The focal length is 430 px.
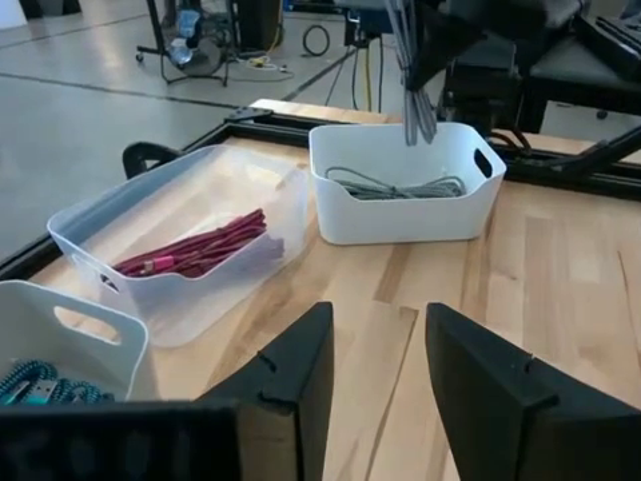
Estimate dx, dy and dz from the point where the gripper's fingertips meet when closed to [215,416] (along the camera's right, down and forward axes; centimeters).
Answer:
(-2.5, -0.5, -7.1)

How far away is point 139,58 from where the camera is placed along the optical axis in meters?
4.21

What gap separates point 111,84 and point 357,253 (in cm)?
384.8

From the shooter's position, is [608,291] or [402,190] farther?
[402,190]

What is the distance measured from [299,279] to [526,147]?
0.38 metres

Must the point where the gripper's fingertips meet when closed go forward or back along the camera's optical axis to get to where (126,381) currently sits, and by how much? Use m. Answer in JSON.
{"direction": "forward", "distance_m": 0.190}

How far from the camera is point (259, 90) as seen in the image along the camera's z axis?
345.7 centimetres

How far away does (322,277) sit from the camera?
0.42 metres

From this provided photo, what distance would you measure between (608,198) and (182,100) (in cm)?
326.3

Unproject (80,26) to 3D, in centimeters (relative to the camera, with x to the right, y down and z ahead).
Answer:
(-275.2, -246.5, 510.4)

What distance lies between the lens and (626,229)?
46.5cm

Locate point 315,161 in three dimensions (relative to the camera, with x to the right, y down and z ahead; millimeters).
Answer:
(-5, -94, 513)

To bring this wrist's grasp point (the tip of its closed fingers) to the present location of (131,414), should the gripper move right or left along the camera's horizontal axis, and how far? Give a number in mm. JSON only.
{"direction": "left", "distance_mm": 32}

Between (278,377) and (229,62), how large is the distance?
4.29 m

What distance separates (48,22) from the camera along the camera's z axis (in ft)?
17.20

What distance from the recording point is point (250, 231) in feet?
1.50

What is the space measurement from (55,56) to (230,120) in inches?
179.88

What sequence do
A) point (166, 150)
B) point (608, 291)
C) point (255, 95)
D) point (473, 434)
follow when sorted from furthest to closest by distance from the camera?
point (255, 95), point (166, 150), point (608, 291), point (473, 434)

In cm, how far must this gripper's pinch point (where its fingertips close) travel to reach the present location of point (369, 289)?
29.5

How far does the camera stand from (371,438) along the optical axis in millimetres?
283

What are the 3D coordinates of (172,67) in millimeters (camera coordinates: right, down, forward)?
(-1319, -1550, 3949)

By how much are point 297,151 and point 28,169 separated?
8.045ft

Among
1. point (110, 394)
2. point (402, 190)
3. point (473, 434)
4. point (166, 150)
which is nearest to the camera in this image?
point (473, 434)

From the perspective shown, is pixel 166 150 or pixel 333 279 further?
pixel 166 150

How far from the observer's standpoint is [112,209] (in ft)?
1.65

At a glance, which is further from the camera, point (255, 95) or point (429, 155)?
point (255, 95)

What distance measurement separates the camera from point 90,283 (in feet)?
1.35
